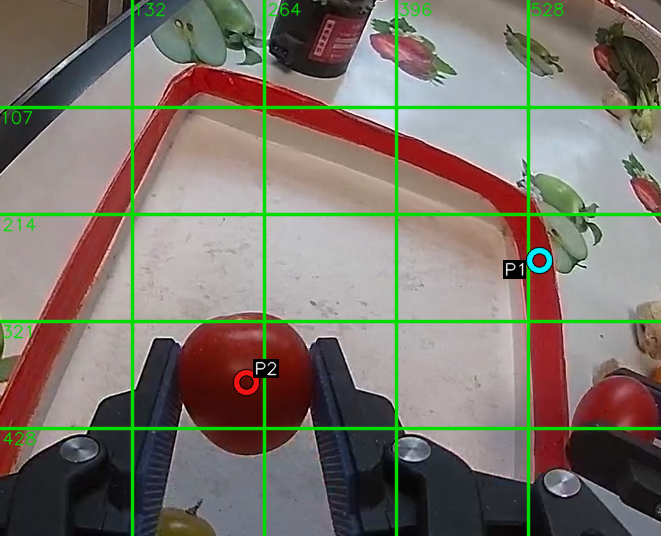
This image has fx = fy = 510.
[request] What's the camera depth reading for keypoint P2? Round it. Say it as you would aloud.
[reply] Ten centimetres.
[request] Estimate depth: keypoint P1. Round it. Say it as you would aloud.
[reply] Twenty-six centimetres.
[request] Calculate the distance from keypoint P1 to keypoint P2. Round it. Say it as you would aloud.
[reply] Twenty centimetres.
